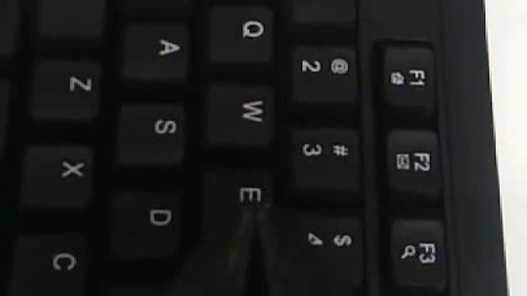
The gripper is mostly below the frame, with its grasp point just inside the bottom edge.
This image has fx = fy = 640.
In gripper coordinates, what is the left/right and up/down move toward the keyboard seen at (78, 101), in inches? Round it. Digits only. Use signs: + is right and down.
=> [-2, -1]
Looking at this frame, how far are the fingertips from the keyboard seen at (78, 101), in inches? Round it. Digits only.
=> 2
